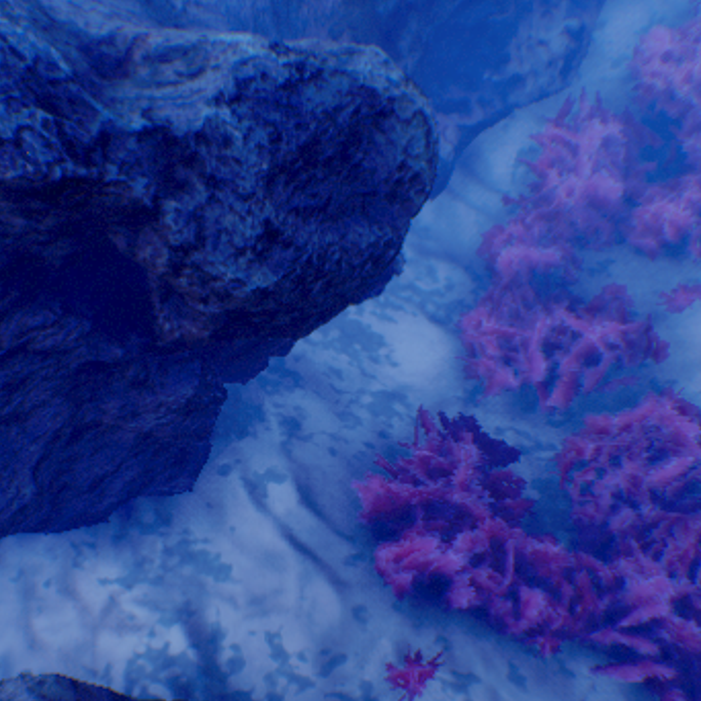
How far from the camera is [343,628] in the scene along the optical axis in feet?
17.0

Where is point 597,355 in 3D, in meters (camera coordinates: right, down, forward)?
(2.66, 0.12, 7.55)

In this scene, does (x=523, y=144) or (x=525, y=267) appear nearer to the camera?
(x=525, y=267)

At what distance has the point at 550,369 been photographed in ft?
24.2

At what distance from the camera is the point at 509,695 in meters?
4.95

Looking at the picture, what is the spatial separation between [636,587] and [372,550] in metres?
2.20

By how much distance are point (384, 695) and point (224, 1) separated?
270 inches

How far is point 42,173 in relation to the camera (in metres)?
3.53

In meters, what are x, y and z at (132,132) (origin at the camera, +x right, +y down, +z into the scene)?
(-1.27, -1.22, 3.85)

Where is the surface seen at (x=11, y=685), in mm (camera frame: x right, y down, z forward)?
(-1801, 1775, 3110)

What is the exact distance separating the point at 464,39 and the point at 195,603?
25.8ft

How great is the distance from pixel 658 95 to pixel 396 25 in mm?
3457

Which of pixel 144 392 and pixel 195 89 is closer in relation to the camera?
pixel 195 89

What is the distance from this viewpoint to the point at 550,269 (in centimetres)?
854

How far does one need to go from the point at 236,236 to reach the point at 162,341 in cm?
107

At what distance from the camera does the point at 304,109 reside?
422cm

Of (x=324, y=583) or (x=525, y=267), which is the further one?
(x=525, y=267)

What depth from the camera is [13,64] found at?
145 inches

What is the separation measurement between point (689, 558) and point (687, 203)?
13.3 ft

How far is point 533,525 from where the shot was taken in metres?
6.31

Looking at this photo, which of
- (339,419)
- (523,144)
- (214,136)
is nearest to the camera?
(214,136)

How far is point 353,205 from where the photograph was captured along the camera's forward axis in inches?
179

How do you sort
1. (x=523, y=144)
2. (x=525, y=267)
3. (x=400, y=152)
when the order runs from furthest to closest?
(x=523, y=144) → (x=525, y=267) → (x=400, y=152)
